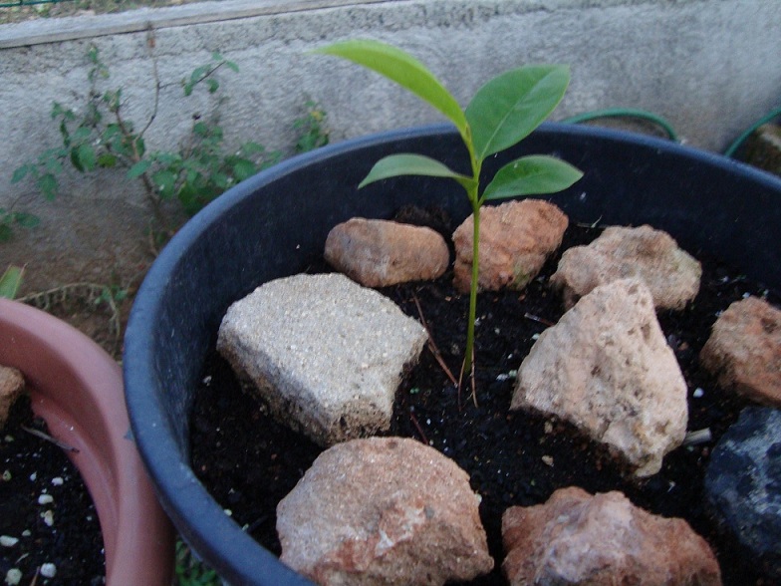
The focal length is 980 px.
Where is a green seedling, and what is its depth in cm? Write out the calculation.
Location: (477, 133)
Opposite edges: (367, 40), (522, 195)
Size in pixels = √((522 - 367)² + (195 - 40)²) = 219 px
Real size ≈ 9.9 cm
Depth = focal length × real size / size in pixels = 980 × 9.9 / 219 = 44.3 cm
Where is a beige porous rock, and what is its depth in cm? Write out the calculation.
Location: (383, 517)
Opposite edges: (277, 511), (480, 523)
Size in pixels = √((480 - 277)² + (523 - 511)²) = 203 px
Real size ≈ 8.5 cm
Depth = focal length × real size / size in pixels = 980 × 8.5 / 203 = 41.0 cm
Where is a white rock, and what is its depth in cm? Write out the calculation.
Location: (323, 354)
Opposite edges: (225, 318), (398, 380)
Size in pixels = √((398 - 225)² + (380 - 318)²) = 184 px
Real size ≈ 9.1 cm
Depth = focal length × real size / size in pixels = 980 × 9.1 / 184 = 48.5 cm
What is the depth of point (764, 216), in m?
0.543
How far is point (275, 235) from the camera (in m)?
0.549
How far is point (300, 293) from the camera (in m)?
0.518
